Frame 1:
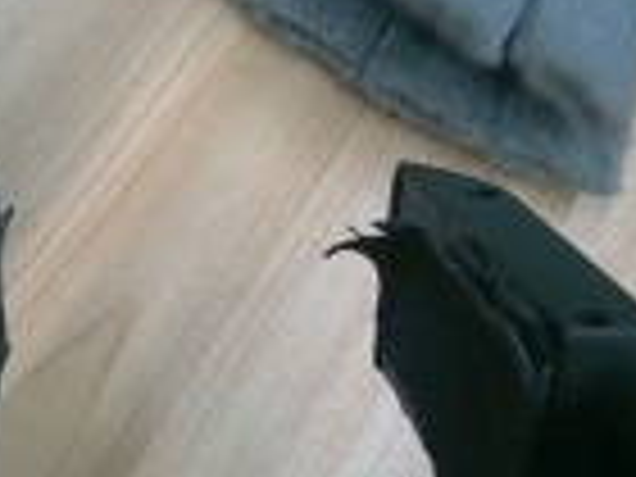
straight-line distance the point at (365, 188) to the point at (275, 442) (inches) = 1.8
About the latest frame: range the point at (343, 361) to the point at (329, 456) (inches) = 0.6
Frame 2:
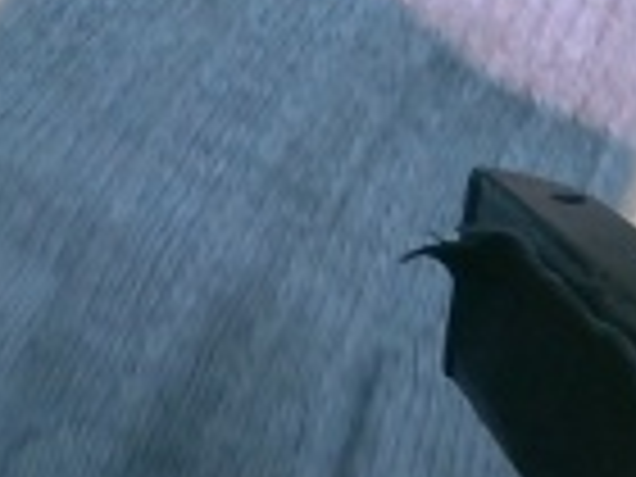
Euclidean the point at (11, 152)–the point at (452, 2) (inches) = 3.3
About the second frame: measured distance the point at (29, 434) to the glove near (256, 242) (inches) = 1.8
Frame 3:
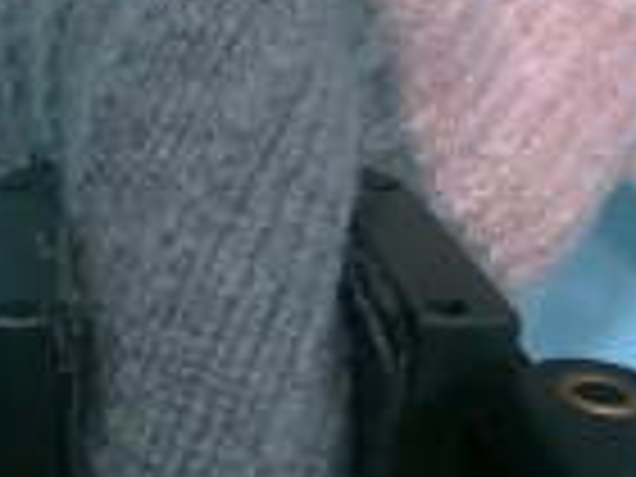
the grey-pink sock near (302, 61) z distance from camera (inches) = 3.7
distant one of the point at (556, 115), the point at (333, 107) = point at (556, 115)
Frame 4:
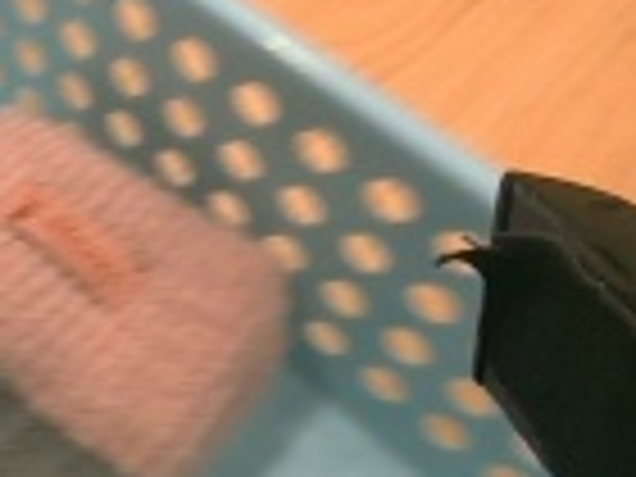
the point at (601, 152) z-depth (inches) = 11.3
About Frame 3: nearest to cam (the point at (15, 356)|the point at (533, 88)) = point at (15, 356)
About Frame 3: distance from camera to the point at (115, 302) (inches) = 3.4
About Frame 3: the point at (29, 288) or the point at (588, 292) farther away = point at (588, 292)
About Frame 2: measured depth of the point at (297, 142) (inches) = 6.4
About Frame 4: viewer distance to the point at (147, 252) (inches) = 7.7
